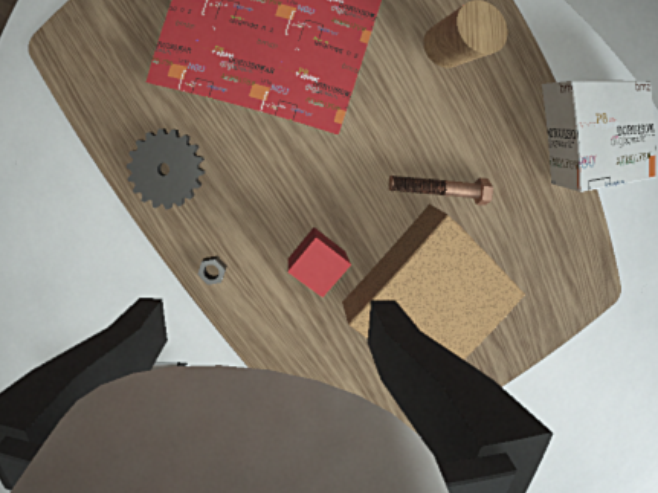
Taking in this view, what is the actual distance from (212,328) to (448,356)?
20.5cm

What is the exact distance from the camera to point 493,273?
0.767ft

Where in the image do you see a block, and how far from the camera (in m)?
(318,261), 0.230 m

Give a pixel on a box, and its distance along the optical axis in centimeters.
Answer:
(438, 284), 23.2 centimeters

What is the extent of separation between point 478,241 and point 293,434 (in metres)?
0.25

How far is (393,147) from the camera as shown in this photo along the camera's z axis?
24.1 centimetres

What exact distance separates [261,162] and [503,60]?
0.17 meters

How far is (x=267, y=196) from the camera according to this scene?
0.797 ft

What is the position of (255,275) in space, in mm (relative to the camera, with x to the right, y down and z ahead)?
(-48, 19, 257)

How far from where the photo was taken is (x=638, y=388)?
1.106 feet

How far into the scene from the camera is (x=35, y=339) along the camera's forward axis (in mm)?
260

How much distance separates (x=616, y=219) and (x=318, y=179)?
249mm

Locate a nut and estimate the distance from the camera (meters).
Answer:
(217, 264), 0.244 meters

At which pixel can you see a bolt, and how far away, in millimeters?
(445, 186), 239 millimeters

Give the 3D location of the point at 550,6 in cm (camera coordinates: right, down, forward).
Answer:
(16.4, -17.1, 22.2)

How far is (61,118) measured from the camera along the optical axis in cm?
21.6

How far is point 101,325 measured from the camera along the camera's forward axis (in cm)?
26.1

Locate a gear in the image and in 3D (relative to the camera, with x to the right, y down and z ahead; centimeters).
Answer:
(174, 159), at (-9.2, -5.3, 22.4)

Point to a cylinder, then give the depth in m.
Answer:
(466,34), 0.172 m

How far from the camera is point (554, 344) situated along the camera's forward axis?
298mm
